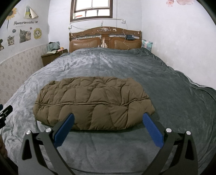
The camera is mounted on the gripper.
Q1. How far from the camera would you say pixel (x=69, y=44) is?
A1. Approximately 1.94 meters.

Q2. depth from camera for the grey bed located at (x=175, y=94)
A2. Approximately 0.47 meters.

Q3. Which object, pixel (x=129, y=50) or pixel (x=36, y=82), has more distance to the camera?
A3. Pixel (x=129, y=50).

